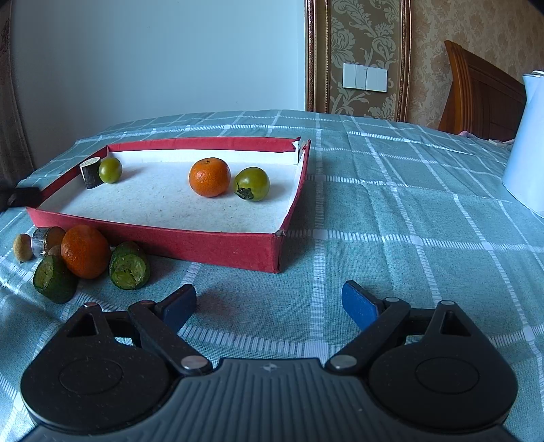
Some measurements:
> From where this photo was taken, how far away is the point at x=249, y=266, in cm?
It's roughly 17 cm from the lens.
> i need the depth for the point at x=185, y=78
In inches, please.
29 in, roughly.
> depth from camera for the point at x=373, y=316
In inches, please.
4 in or so.
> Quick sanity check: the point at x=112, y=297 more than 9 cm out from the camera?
Yes
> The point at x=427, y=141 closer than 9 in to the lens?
No
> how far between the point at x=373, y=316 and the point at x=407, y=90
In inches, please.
I get 38 in.
